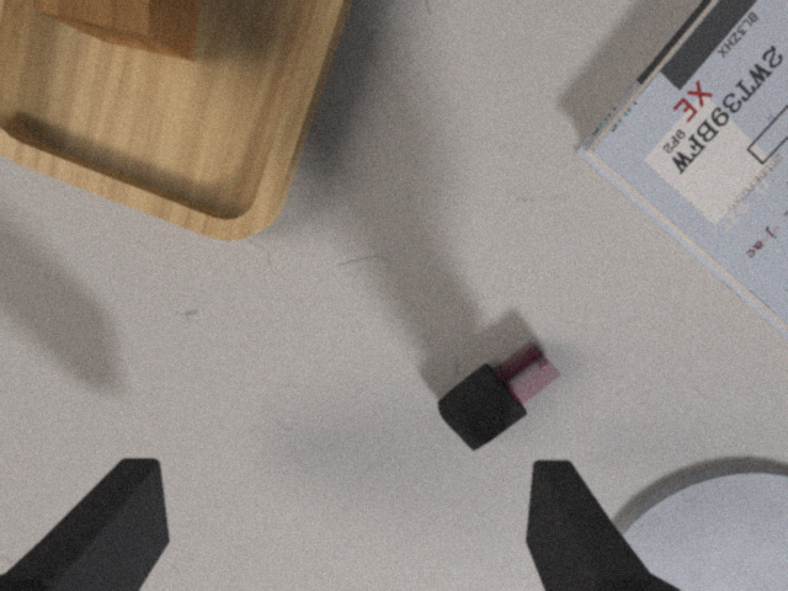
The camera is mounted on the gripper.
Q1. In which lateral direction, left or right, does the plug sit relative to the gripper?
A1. right

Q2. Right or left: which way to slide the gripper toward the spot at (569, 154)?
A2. right

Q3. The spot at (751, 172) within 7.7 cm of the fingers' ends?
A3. no

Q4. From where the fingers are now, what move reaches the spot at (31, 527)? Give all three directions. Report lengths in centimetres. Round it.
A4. 11 cm left, 3 cm down and 3 cm forward

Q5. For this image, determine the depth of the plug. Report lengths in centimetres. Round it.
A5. approximately 13 cm

